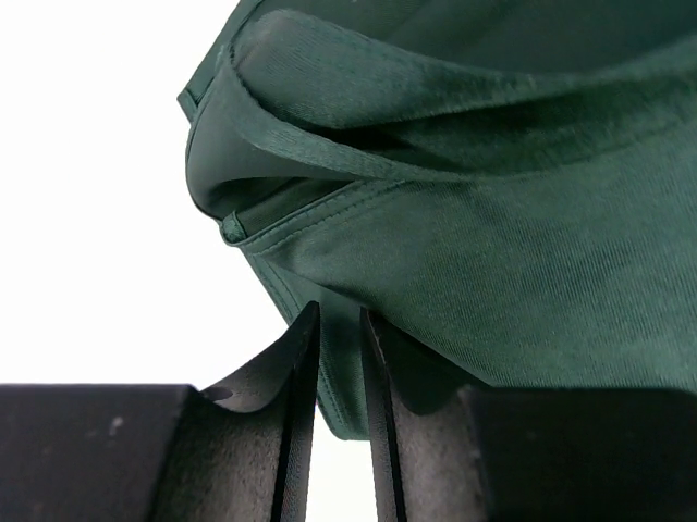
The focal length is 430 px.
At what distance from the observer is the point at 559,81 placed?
0.084m

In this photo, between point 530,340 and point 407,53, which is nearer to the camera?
point 407,53

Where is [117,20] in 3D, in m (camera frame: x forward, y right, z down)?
(0.167, -0.092, -0.096)

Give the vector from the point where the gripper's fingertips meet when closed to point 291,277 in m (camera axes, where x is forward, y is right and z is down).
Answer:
(0.004, -0.017, -0.013)

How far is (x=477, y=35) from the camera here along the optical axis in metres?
0.092

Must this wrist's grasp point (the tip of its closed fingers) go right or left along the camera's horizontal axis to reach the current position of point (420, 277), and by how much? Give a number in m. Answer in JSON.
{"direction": "right", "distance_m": 0.024}

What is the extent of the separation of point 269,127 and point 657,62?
83 millimetres

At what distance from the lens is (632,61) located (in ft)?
0.268

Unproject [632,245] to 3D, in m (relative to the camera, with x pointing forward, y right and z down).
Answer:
(0.097, 0.065, -0.004)

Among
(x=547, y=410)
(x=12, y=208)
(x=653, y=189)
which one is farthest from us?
(x=12, y=208)

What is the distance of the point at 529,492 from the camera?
2.9 cm

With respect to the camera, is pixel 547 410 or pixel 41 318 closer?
pixel 547 410

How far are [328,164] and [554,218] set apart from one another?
56 millimetres

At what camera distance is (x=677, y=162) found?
0.088 meters

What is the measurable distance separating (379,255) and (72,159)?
0.182m

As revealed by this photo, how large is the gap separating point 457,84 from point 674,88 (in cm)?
4.1

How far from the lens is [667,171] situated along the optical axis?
9.0 cm

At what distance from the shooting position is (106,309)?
0.251 meters

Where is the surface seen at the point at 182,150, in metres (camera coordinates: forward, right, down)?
(0.173, -0.068, -0.046)

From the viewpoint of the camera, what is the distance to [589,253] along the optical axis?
4.00 inches

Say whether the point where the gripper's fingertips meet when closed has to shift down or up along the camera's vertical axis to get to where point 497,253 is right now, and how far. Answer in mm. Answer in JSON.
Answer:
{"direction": "up", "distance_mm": 21}

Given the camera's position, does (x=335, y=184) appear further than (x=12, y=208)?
No

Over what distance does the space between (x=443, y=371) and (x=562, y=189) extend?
0.166ft

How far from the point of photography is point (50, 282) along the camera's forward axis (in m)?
0.278

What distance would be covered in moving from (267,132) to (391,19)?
4.1cm

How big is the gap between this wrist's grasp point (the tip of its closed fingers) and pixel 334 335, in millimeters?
7

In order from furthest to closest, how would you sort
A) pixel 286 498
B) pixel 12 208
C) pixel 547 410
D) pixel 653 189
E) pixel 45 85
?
pixel 12 208, pixel 45 85, pixel 653 189, pixel 286 498, pixel 547 410
